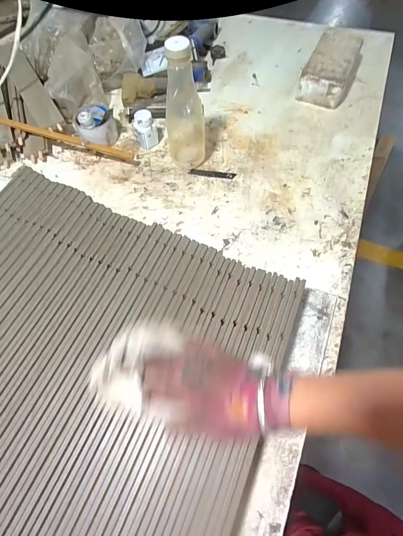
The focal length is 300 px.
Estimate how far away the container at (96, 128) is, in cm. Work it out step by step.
Edge pixels: (74, 124), (116, 124)
Physical span ≈ 9.4 cm
Span in the image = 116 - 74 = 42 px
Distance from the camera = focal length · physical span / span in the image = 300 · 9.4 / 42 = 67.1 cm
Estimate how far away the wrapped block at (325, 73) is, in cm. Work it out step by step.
Edge pixels: (348, 30), (315, 105)
Physical span ≈ 20.1 cm
Span in the image = √((348 - 315)² + (105 - 30)²) = 82 px
Distance from the camera = focal length · physical span / span in the image = 300 · 20.1 / 82 = 73.5 cm
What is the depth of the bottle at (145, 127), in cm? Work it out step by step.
Edge pixels: (137, 110), (152, 148)
Physical span ≈ 8.7 cm
Span in the image = √((152 - 137)² + (148 - 110)²) = 41 px
Distance from the camera = focal length · physical span / span in the image = 300 · 8.7 / 41 = 63.7 cm
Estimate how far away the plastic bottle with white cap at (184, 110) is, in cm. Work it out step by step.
Edge pixels: (182, 35), (186, 169)
Physical span ≈ 24.6 cm
Span in the image = √((186 - 182)² + (169 - 35)²) = 134 px
Distance from the camera = focal length · physical span / span in the image = 300 · 24.6 / 134 = 55.1 cm
